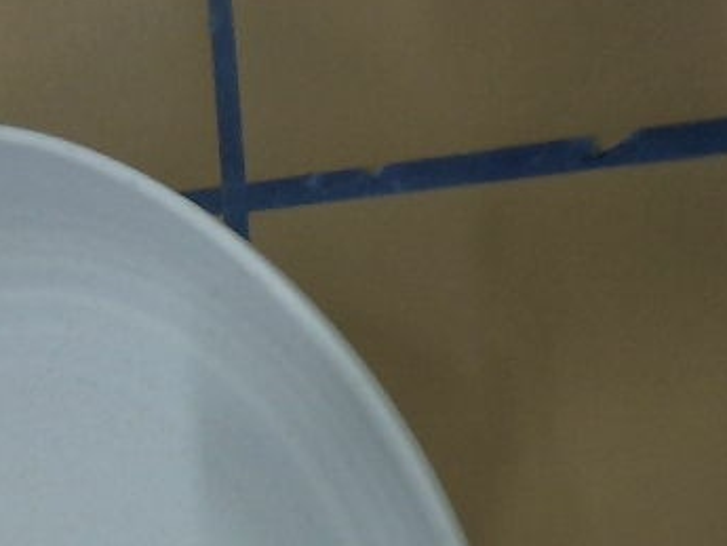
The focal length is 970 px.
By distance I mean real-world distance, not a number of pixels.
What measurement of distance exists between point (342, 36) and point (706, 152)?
0.12 metres

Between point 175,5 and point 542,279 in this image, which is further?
point 175,5

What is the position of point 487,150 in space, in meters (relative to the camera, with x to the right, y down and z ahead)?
(0.038, -0.037, 0.295)

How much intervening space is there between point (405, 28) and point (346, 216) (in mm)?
62

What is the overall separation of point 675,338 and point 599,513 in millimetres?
56

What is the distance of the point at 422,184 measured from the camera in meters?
0.31

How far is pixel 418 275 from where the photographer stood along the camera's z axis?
1.003 feet

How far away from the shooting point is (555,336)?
28.4 cm

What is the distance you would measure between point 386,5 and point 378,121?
37 millimetres

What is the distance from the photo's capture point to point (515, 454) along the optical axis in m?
0.29

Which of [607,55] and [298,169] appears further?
[298,169]

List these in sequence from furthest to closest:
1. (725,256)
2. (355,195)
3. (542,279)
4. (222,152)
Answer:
(222,152) → (355,195) → (542,279) → (725,256)

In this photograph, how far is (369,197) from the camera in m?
0.32

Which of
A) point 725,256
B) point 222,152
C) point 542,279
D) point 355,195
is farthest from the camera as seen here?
point 222,152

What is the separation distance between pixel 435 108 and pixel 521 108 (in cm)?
2.8

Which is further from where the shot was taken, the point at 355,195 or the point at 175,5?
the point at 175,5

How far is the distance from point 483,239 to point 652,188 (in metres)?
0.05

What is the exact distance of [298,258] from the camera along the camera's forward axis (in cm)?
32.7

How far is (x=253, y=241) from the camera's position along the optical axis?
33.5 cm

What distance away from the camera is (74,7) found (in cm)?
38.1

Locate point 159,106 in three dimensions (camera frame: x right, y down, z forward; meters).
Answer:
(-0.073, -0.060, 0.359)

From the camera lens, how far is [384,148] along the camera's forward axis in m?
0.31

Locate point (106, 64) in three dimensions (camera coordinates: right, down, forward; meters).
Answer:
(-0.095, -0.077, 0.372)
